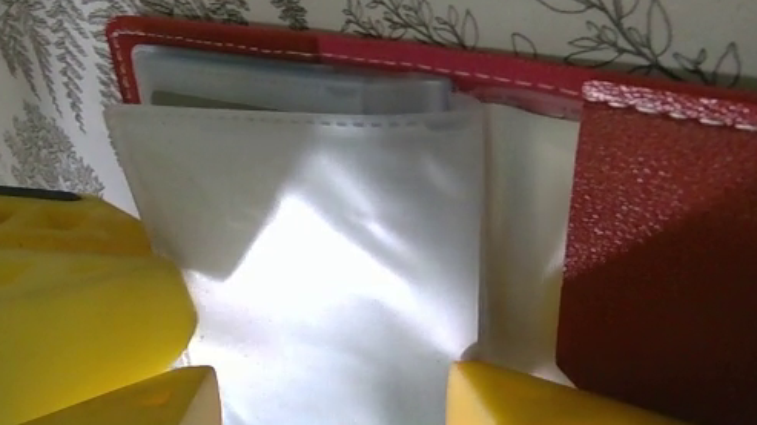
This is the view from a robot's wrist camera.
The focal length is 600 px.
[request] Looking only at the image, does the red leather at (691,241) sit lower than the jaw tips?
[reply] no
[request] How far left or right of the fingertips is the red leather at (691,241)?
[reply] right by 38 millimeters
